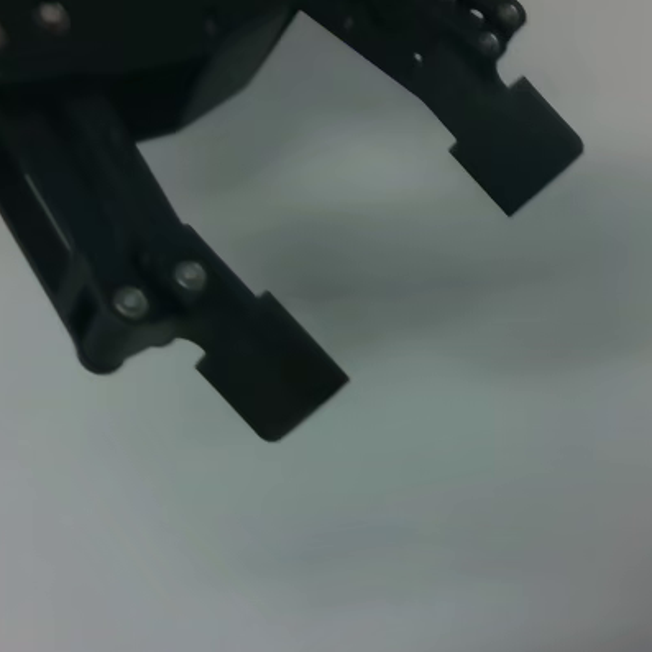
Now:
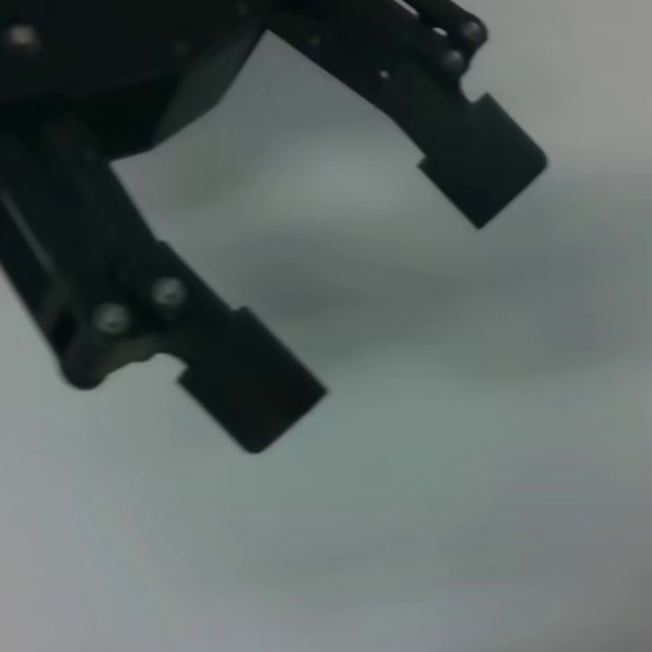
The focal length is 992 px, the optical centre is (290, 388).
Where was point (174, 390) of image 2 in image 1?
[193, 375]
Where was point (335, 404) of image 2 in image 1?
[351, 394]
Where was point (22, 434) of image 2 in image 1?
[38, 416]
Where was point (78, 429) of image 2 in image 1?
[94, 413]
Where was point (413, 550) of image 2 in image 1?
[426, 543]
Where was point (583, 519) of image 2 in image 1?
[600, 516]
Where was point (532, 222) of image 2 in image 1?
[558, 212]
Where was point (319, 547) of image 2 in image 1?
[331, 537]
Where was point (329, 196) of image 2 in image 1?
[351, 182]
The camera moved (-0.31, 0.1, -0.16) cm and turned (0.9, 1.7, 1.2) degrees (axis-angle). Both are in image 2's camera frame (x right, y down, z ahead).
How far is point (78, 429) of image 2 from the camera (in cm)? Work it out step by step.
In image 1: (94, 413)
Lens distortion: small
Without the rotation = (94, 413) rotated by (-0.9, -1.7, -1.2) degrees = (64, 433)
Shift in x = 64 - 78 = -14 px
Pixels from centre = 64 - 290 = -226 px
Depth = (focal length * move right - pixels from centre * move ahead) / shift = (992 * (-0.31) - (-226) * (-0.16)) / (-14) = (-307.52 - 36.16) / (-14) = -343.68 / (-14) = 24.5 cm
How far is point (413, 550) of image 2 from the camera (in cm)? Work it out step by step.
In image 1: (426, 543)
Lens distortion: small
Without the rotation = (426, 543) rotated by (-0.9, -1.7, -1.2) degrees = (400, 556)
Shift in x = 400 - 413 = -13 px
Pixels from centre = 400 - 290 = 110 px
Depth = (focal length * move right - pixels from centre * move ahead) / shift = (992 * (-0.31) - 110 * (-0.16)) / (-13) = (-307.52 - (-17.6)) / (-13) = -289.92 / (-13) = 22.3 cm
